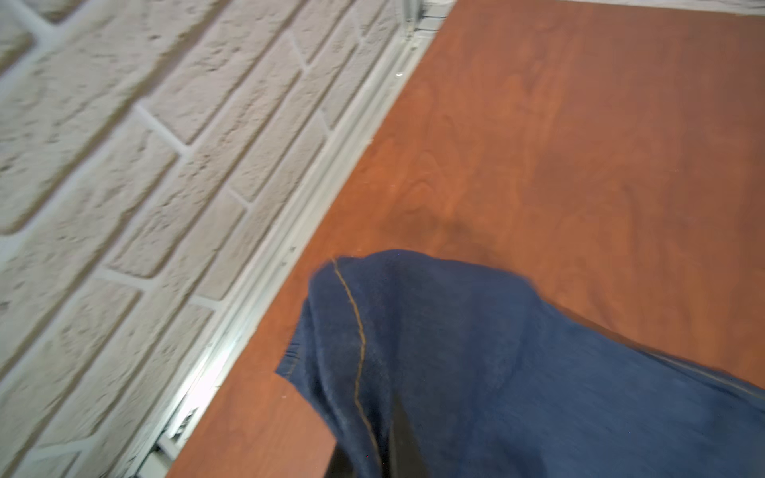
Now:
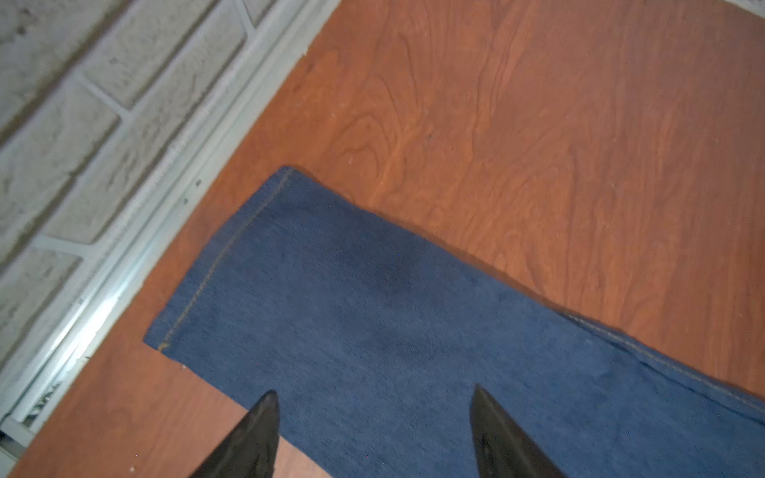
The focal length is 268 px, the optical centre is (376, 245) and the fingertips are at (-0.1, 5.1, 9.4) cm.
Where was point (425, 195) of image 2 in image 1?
[479, 242]
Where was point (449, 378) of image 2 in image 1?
[523, 418]
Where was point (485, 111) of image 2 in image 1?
[528, 164]
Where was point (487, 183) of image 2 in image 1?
[538, 226]
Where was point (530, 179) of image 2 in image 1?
[583, 218]
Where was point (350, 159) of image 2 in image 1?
[409, 219]
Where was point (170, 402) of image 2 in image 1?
[274, 426]
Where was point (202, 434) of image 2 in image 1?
[298, 455]
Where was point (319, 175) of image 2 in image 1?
[384, 234]
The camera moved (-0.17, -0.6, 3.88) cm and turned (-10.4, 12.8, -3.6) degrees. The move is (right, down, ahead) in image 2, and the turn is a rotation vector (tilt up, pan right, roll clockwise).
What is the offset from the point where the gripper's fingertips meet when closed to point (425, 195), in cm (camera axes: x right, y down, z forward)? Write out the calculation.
Match in image 1: (479, 242)
Lens distortion: small
Without the rotation = (479, 242) rotated by (10.4, -12.8, 3.6) degrees = (417, 199)
Shift in x = 417 - 425 = -8 px, too small to triangulate
Estimated depth ≈ 23.2 cm
Right of the camera ≈ 4.2 cm
Down from the camera ≈ -4.1 cm
From the fingertips = (right, down, depth) - fingertips = (4.2, -4.1, 23.2) - (-0.1, 5.1, 9.4) = (4.3, -9.2, 13.8) cm
Between the fingers? no
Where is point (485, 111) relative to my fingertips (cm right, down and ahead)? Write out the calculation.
Match in image 1: (528, 164)
Lens distortion: small, but non-square pixels can throw off triangulation
Estimated depth ≈ 25.2 cm
Right of the camera ≈ 10.3 cm
Down from the camera ≈ -11.8 cm
From the fingertips = (right, down, depth) - fingertips = (10.3, -11.8, 25.2) - (-0.1, 5.1, 9.4) = (10.4, -16.9, 15.8) cm
Between the fingers? no
